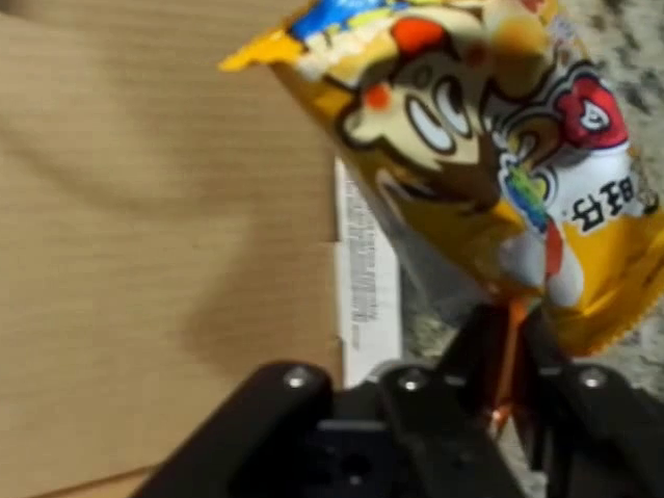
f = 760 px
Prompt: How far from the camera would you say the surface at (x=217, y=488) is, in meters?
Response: 0.097

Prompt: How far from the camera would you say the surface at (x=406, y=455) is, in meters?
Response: 0.102

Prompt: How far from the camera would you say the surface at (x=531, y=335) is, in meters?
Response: 0.146

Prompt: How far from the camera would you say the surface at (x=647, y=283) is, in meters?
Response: 0.157

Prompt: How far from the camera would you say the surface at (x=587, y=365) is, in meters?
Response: 0.131

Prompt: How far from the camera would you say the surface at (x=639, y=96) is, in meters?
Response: 0.279

